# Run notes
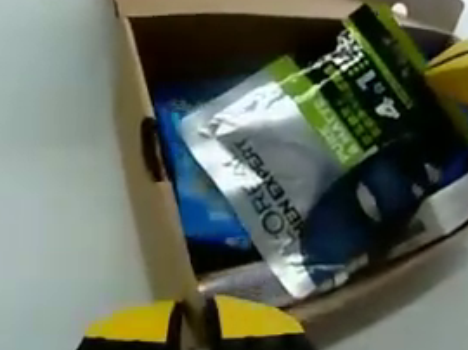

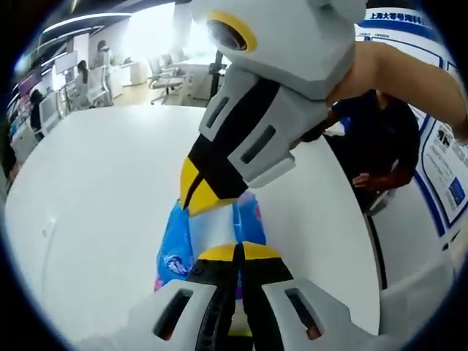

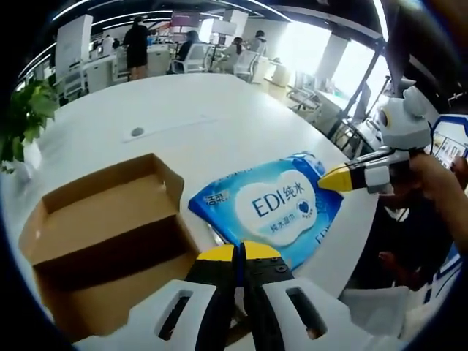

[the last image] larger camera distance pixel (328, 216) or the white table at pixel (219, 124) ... white table at pixel (219, 124)
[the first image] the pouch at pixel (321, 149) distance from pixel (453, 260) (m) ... 0.187
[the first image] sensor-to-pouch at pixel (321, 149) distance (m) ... 0.201
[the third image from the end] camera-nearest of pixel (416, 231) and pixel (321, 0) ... pixel (416, 231)
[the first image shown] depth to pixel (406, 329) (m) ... 0.234
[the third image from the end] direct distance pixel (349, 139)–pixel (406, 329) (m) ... 0.153
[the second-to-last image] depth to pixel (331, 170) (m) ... 0.312
